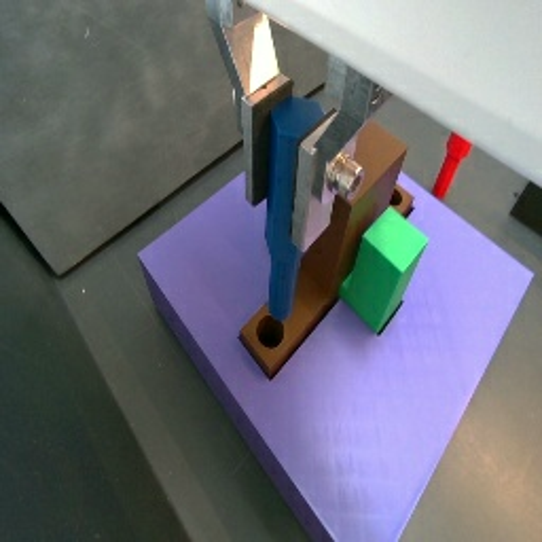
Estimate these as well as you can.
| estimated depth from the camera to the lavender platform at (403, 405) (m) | 0.214 |
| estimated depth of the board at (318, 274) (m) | 0.237 |
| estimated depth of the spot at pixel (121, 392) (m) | 0.270 |
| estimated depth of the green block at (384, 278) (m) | 0.208 |
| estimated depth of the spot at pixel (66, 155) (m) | 0.314 |
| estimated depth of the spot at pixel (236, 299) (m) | 0.249 |
